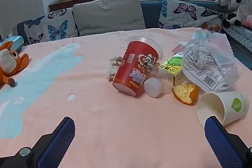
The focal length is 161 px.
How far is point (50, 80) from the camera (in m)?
0.425
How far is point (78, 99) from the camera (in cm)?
35.0
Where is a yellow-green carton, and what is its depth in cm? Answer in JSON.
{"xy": [171, 69], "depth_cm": 35.3}
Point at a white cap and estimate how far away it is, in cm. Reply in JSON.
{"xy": [154, 87], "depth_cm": 32.5}
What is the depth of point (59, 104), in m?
0.337
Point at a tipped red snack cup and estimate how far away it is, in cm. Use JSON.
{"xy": [135, 69], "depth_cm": 32.4}
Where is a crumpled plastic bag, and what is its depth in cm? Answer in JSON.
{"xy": [210, 62], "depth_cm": 29.2}
